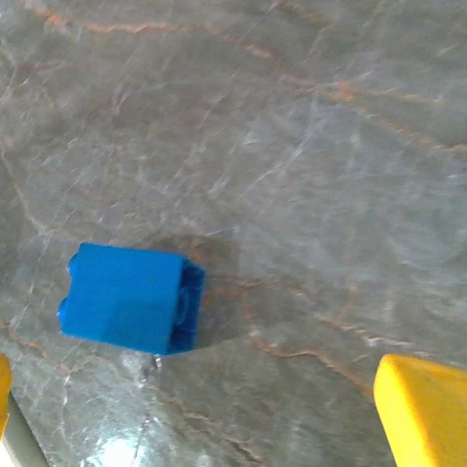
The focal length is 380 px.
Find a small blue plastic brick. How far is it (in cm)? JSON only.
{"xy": [133, 299], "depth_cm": 12.2}
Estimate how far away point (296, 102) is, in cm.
15.9
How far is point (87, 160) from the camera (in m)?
0.179
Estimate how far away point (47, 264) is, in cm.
17.0
